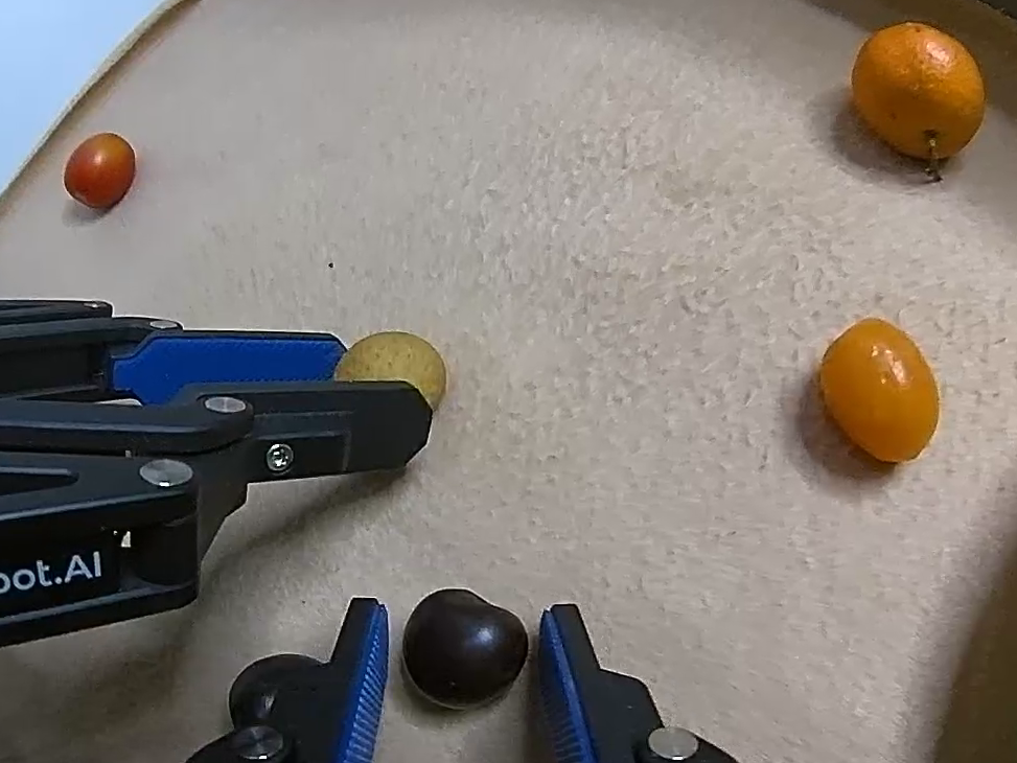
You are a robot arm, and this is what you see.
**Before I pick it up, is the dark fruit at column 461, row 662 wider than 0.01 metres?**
yes

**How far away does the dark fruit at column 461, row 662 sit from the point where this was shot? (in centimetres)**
It's 11.7 centimetres away.

